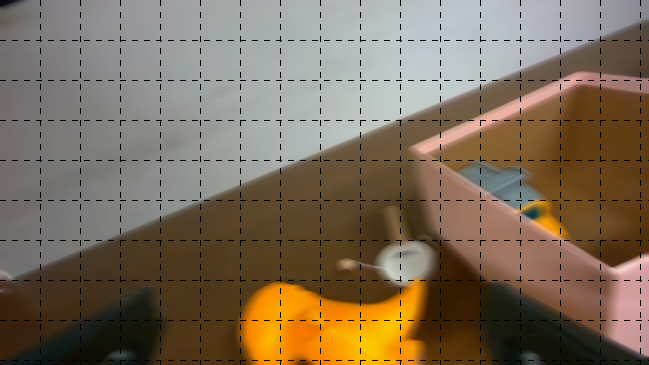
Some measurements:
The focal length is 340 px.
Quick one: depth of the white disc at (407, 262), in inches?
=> Depth: 12.6 inches.
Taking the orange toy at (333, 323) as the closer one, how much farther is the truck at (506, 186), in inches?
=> I'd say 1.9 inches.
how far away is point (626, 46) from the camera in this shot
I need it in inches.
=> It's 22.7 inches away.
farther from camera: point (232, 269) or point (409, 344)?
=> point (232, 269)
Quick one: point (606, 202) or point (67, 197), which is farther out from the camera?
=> Point (67, 197) is the more distant one.
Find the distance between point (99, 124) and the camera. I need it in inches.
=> Somewhere near 21.5 inches.
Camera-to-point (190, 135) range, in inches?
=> Point (190, 135) sits about 22.8 inches away.
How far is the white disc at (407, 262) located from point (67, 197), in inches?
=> Estimated: 23.3 inches.
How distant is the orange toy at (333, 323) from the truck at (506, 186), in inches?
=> Roughly 6.9 inches in a straight line.
